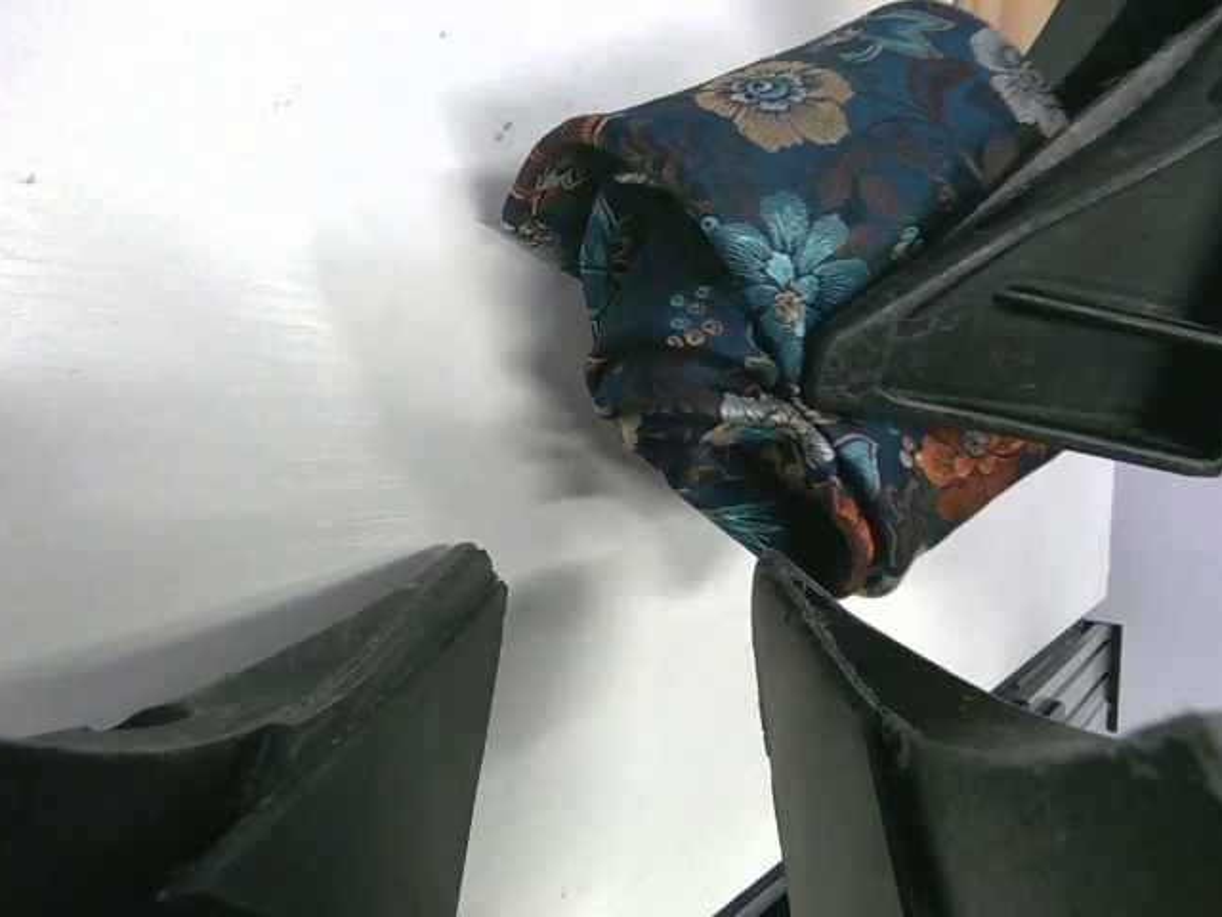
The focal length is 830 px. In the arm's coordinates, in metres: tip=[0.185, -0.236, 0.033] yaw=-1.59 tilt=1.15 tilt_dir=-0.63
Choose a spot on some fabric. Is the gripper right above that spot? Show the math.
Fabric: at (724, 201)
Spot straight below the gripper: (524, 547)
Offset right in the picture ≈ -0.011 m, after correcting for the viewing angle (in raw pixels, the point is right of the landing spot)
Offset up in the picture ≈ 0.057 m
Picture right, in the arm's axes = (cos(yaw), sin(yaw)) = (cos(-1.59), sin(-1.59)) = (-0.019, -1.000)
Picture up, in the arm's axes = (-sin(yaw), cos(yaw)) = (1.000, -0.019)
Move = offset right * picture right + offset up * picture up = -0.011 * (-0.019, -1.000) + 0.057 * (1.000, -0.019) = (0.057, 0.010) m
New position = tip + move = (0.185, -0.236) + (0.057, 0.010) = (0.242, -0.226) m
Distance to move = sqrt(0.057^2 + 0.010^2) = 0.058 m
Lined up (within 0.02 m)? 0.058 >= 0.02, so no
